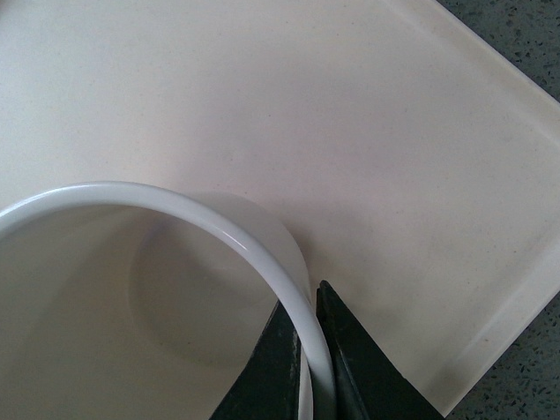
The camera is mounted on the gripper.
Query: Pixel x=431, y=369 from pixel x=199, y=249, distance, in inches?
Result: Approximately 4.9in
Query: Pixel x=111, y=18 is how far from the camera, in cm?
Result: Approximately 17.0cm
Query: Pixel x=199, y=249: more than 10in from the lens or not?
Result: Nope
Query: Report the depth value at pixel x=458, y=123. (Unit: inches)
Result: Approximately 6.5in
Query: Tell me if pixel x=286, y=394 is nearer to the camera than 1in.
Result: Nope
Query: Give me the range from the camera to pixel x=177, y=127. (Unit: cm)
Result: Approximately 16.8cm
